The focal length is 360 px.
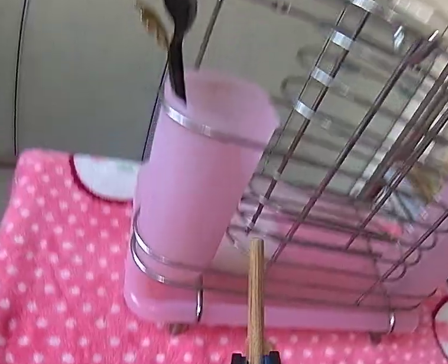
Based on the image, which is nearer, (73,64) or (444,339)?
(444,339)

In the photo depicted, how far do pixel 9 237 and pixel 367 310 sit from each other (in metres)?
0.304

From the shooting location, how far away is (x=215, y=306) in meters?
0.240

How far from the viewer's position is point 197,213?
20.3 centimetres

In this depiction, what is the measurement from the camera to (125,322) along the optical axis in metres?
0.244

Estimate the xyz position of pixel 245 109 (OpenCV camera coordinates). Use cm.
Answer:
(1.1, -3.8, 18.9)

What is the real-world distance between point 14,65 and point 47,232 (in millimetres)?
767

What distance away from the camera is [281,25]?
907 mm

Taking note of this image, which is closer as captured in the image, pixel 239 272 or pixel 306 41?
pixel 239 272

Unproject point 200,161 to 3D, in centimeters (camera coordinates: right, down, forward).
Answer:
(-1.1, -1.0, 17.8)

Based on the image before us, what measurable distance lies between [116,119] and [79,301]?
32.64 inches

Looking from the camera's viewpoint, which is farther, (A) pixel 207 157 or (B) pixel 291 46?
(B) pixel 291 46

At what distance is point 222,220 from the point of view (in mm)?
214

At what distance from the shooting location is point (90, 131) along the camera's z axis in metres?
1.006

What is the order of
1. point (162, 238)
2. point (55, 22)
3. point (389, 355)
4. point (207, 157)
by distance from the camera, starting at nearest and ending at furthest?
1. point (207, 157)
2. point (162, 238)
3. point (389, 355)
4. point (55, 22)

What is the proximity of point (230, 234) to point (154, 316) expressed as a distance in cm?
9.2

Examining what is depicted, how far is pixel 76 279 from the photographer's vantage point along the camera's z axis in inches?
10.04

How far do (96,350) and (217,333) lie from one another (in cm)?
9.3

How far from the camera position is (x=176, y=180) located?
18.9cm

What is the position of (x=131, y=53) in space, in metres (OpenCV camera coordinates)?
(-0.238, -0.343, 0.886)

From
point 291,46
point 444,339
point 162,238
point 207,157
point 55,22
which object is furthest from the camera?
point 291,46

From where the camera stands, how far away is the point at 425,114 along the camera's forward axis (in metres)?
0.575

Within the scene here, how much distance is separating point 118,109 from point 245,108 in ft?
2.838
